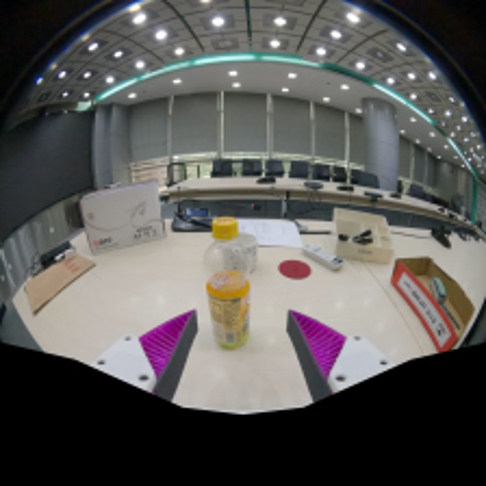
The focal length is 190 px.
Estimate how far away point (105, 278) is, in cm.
43.8
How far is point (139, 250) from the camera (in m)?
0.60
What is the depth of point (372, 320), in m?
0.30
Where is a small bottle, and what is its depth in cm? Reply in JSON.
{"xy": [226, 261], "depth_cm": 21.7}
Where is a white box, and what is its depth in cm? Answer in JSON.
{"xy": [122, 215], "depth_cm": 56.5}
